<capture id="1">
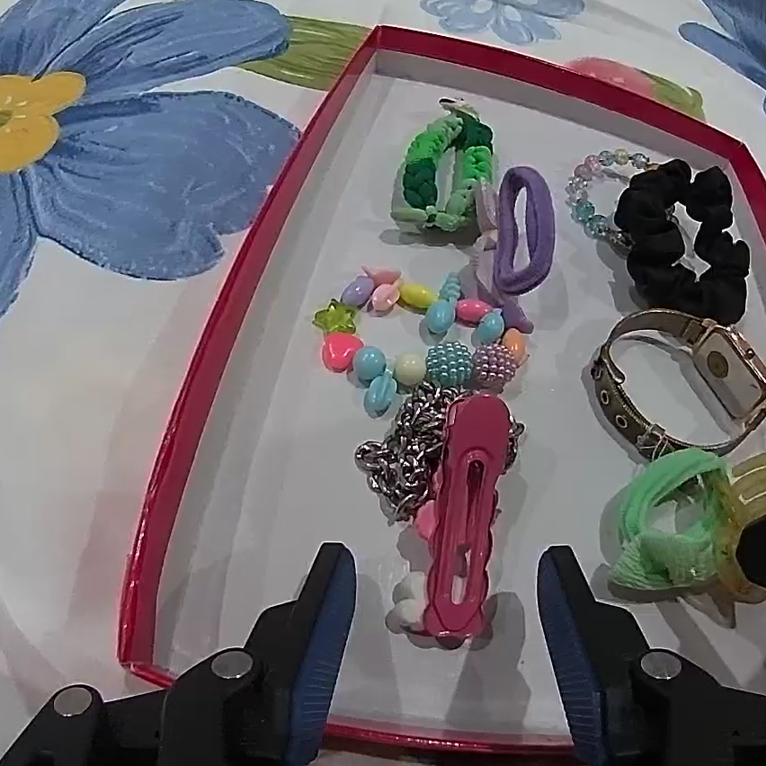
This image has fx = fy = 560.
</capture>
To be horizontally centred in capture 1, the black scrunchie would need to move left.
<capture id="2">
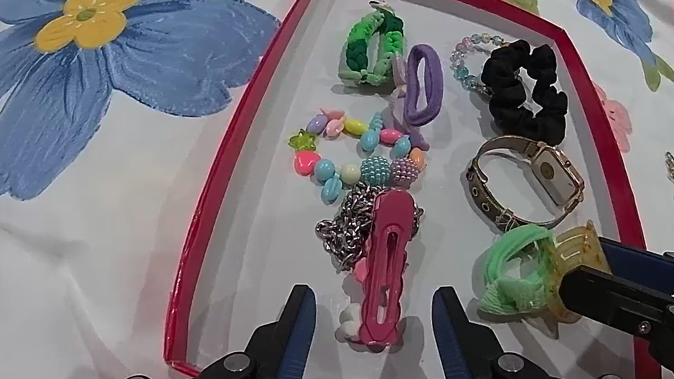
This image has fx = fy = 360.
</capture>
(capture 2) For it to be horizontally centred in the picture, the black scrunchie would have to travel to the left.
